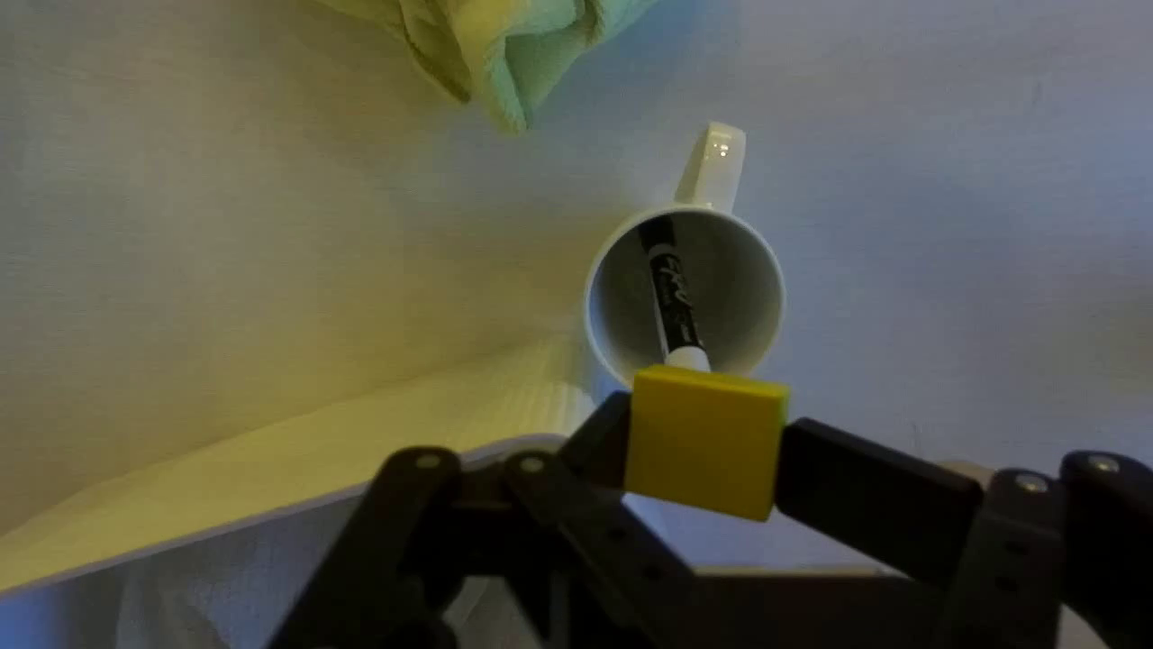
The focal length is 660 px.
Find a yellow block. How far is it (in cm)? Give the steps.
Position in the image: (706, 425)
Edges: (629, 430), (777, 452)
Apparent size = √((777 - 629)² + (452 - 430)²) = 150 px
Real size ≈ 3.2 cm
Distance from the camera = focal length · real size / apparent size = 660 · 3.2 / 150 = 14.1 cm
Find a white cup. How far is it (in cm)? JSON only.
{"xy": [734, 278], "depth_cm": 29.9}
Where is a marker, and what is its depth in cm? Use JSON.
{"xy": [662, 271], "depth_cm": 28.8}
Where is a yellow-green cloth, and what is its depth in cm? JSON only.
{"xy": [494, 48], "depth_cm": 27.3}
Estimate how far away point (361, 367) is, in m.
0.399
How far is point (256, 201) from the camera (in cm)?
37.3
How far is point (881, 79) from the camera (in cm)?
33.9
